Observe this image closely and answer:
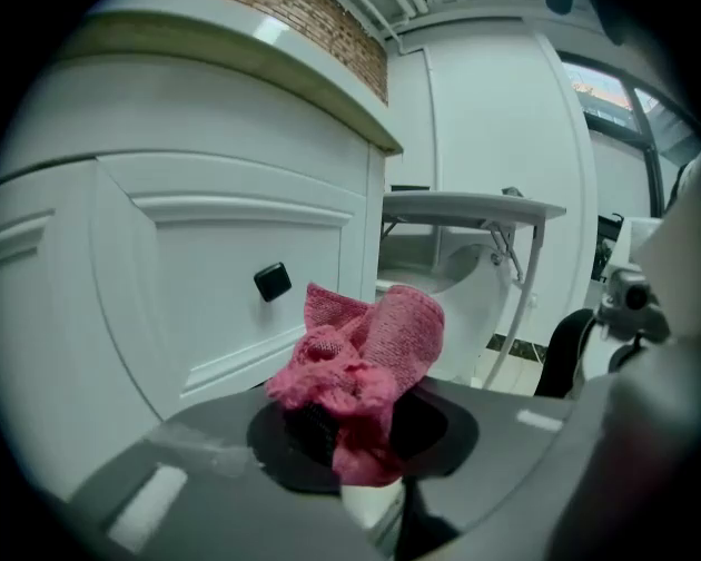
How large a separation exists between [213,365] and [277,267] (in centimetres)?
11.0

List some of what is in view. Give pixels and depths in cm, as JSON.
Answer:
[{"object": "crumpled pink knitted cloth", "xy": [365, 356], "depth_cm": 7.2}]

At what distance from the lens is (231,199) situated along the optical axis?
112mm

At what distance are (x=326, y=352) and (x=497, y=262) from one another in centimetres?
67.0

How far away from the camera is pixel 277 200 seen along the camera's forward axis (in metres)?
0.14

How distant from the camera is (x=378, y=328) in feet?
0.26

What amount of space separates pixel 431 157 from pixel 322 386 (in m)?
1.36

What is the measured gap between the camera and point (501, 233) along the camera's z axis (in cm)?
49.5

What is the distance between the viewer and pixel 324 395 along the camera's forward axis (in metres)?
0.06

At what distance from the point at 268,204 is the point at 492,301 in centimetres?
67.2

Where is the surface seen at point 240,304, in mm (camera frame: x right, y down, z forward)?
(-99, 21, 136)

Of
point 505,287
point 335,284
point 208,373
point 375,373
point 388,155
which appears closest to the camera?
point 375,373

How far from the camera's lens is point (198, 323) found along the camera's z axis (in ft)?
0.35

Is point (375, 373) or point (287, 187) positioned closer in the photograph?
point (375, 373)

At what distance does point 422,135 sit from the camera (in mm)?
930

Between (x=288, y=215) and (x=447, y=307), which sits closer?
(x=288, y=215)

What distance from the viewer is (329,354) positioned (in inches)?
2.84

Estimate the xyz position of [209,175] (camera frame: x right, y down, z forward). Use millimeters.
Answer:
(-106, -80, 93)
